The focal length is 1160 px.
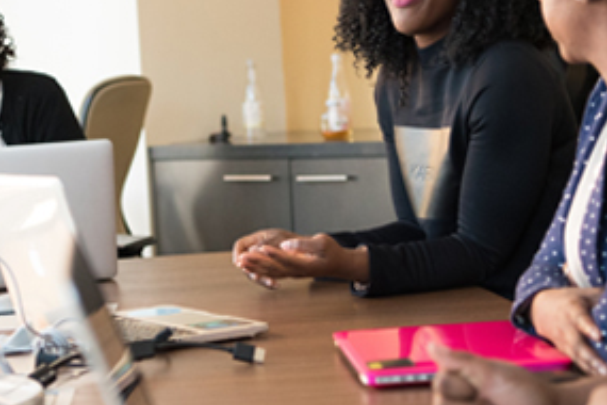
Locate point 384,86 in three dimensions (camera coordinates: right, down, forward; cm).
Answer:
(18, -26, 259)

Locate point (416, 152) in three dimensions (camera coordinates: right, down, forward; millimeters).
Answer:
(235, -104, 2421)

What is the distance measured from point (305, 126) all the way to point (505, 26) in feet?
8.79

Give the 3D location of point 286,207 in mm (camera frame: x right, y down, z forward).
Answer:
(-61, 20, 4174)

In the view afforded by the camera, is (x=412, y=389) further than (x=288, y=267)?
No

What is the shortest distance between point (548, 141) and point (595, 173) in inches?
18.1

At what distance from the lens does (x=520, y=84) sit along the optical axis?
85.0 inches

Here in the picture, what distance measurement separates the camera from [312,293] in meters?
2.06

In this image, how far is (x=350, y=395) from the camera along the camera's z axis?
1.35m

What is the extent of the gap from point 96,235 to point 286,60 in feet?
9.38

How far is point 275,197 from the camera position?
13.7 ft

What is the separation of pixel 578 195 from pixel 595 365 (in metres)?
0.42

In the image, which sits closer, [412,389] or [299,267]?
[412,389]

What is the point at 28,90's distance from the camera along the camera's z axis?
3.24m

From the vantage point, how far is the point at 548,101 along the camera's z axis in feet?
7.13

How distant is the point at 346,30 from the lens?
2.62 m

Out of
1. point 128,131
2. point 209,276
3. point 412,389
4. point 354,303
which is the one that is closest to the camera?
point 412,389

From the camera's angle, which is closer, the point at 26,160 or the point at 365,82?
the point at 26,160

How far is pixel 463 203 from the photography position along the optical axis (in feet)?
7.08

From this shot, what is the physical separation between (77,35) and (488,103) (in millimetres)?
2813

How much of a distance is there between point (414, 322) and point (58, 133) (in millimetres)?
1733

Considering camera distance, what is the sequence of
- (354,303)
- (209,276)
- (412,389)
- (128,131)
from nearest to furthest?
1. (412,389)
2. (354,303)
3. (209,276)
4. (128,131)

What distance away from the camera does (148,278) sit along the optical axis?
2340 mm
